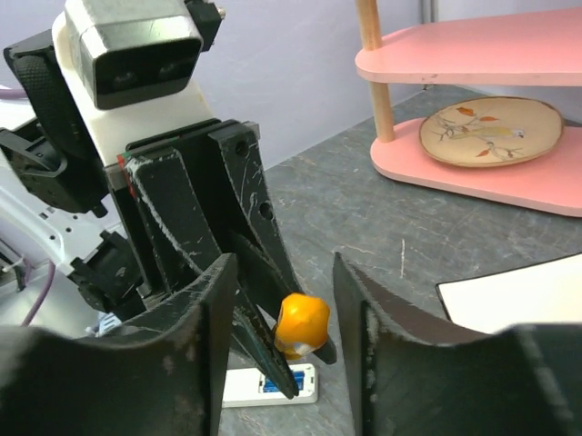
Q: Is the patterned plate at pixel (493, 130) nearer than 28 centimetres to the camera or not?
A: No
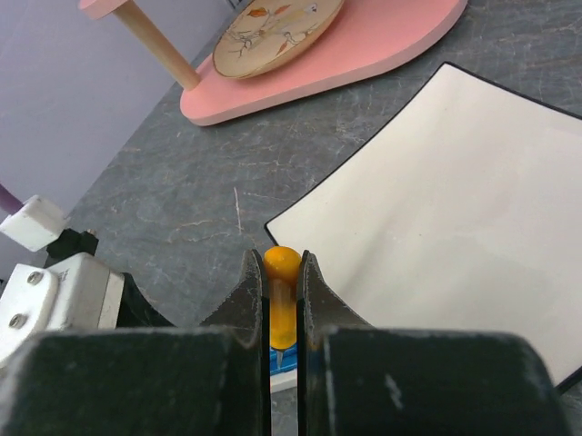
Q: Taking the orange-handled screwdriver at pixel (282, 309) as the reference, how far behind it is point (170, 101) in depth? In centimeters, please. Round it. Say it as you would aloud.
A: Forty-eight centimetres
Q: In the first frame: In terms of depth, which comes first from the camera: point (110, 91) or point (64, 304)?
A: Point (110, 91)
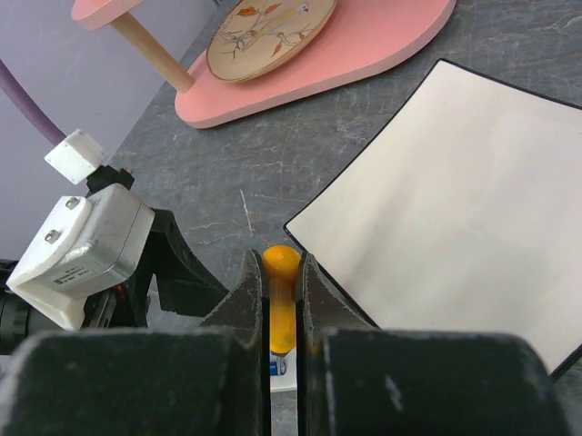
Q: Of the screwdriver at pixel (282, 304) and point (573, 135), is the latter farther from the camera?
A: Yes
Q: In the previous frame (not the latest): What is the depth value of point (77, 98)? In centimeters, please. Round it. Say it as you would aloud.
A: Sixty-three centimetres
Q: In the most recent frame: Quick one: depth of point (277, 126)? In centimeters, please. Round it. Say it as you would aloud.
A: Forty-three centimetres
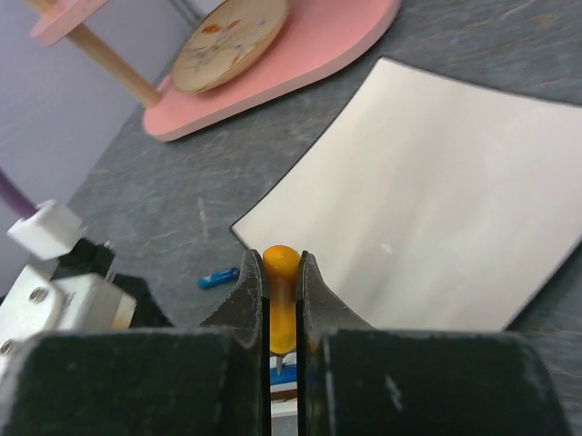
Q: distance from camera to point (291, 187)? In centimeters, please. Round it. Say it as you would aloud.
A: Thirty-two centimetres
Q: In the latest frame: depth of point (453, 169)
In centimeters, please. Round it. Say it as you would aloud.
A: Twenty-five centimetres
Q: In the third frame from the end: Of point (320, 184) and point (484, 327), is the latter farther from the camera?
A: No
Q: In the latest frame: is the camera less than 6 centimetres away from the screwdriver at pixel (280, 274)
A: No
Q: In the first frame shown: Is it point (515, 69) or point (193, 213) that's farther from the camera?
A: Point (515, 69)
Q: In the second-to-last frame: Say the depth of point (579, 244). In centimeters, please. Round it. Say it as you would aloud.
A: Twenty-two centimetres
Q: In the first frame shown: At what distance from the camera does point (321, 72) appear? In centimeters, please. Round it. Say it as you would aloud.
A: Seventy-seven centimetres
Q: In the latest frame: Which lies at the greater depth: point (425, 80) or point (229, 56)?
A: Point (229, 56)
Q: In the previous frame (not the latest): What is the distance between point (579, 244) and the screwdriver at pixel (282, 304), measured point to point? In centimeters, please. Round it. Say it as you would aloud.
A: Twenty centimetres
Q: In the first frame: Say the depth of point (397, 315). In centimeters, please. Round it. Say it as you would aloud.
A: Nine centimetres
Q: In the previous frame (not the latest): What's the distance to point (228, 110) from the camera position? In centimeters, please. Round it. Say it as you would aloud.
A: Forty-five centimetres
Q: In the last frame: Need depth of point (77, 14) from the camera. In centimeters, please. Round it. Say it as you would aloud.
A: Thirty-four centimetres
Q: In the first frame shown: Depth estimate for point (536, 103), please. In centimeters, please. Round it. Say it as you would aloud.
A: Fifty-five centimetres
